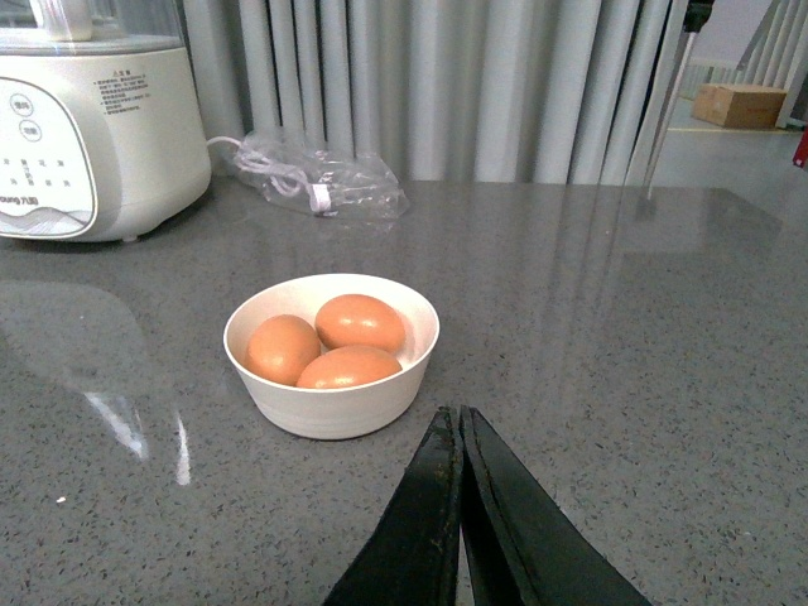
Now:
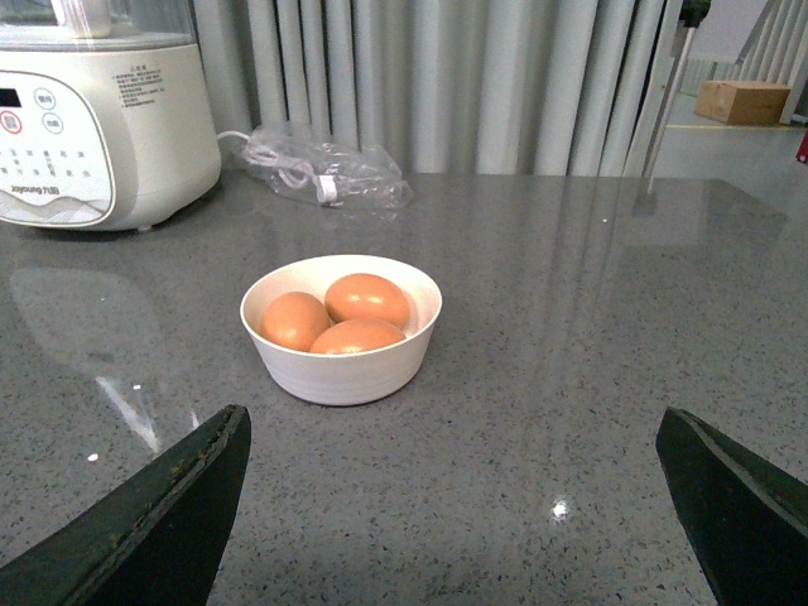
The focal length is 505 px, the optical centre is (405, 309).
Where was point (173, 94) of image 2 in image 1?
[159, 100]
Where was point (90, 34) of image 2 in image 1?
[70, 37]
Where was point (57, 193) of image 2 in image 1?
[36, 204]
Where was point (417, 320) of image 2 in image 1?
[413, 344]
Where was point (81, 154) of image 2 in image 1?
[61, 163]
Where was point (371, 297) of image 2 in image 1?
[365, 320]
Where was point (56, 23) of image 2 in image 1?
[35, 25]
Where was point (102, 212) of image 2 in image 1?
[84, 223]
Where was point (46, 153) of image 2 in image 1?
[23, 162]
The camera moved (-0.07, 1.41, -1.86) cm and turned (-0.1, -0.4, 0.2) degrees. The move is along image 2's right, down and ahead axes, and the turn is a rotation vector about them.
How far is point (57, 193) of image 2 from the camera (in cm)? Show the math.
Same point in image 1: (36, 204)
Lens distortion: small
Without the rotation = (36, 204) rotated by (0.1, 0.4, -0.2) degrees = (41, 205)
Parallax in x = 41 - 57 = -16 px
Pixels from centre = 41 - 405 = -364 px
Depth = (focal length × move right - pixels from centre × move ahead) / parallax = (505 × (-0.07) - (-364) × (-1.86)) / (-16) = (-35.35 - 677.04) / (-16) = -712.39 / (-16) = 44.5 cm
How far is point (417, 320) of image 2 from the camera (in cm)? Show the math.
Same point in image 1: (413, 344)
Lens distortion: small
Without the rotation = (413, 344) rotated by (0.1, 0.4, -0.2) degrees = (417, 343)
Parallax in y = 343 - 320 = 23 px
Pixels from centre = 343 - 309 = 34 px
Depth = (focal length × move down - pixels from centre × move ahead) / parallax = (505 × 1.41 - 34 × (-1.86)) / 23 = (712.05 - (-63.24)) / 23 = 775.29 / 23 = 33.7 cm
